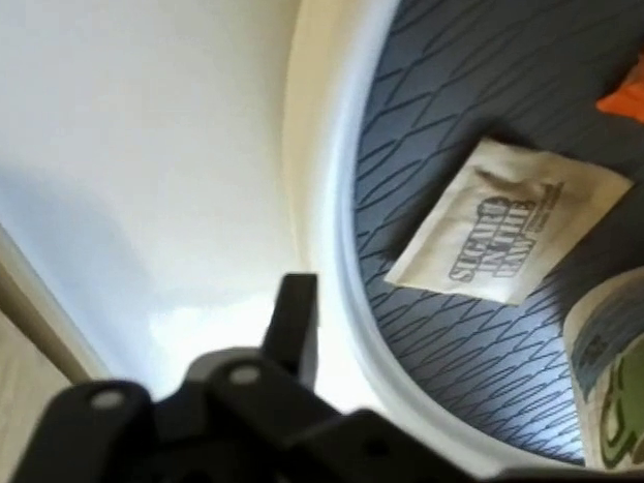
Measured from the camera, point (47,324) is 27.2cm away.
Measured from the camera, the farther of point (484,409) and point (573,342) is point (484,409).
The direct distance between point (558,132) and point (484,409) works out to 14.8cm.
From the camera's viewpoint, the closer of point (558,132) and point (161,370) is point (558,132).
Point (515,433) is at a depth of 32.4cm.
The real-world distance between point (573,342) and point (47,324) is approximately 18.1cm.
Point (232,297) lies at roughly 28.6cm from the camera.
